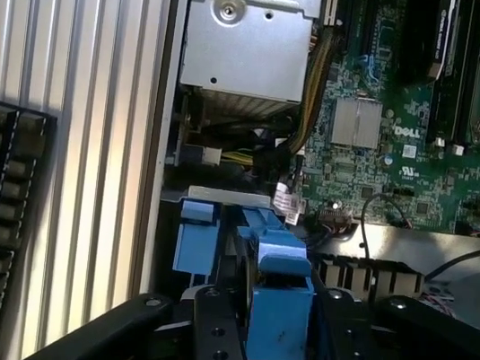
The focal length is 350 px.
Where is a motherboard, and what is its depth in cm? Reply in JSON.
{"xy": [402, 136], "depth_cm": 34.0}
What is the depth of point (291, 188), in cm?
27.7
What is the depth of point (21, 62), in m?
0.330
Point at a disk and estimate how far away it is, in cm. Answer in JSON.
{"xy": [280, 288], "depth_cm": 11.5}
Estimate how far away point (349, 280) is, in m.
0.264
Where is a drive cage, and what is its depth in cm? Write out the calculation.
Pixel: (195, 240)
Edges: (192, 275), (202, 201)
Apparent size = sqrt((202 - 192)^2 + (275 - 201)^2) = 75 px
Physical size ≈ 4.0 cm
Depth = focal length * physical size / apparent size = 350 * 4.0 / 75 = 18.7 cm
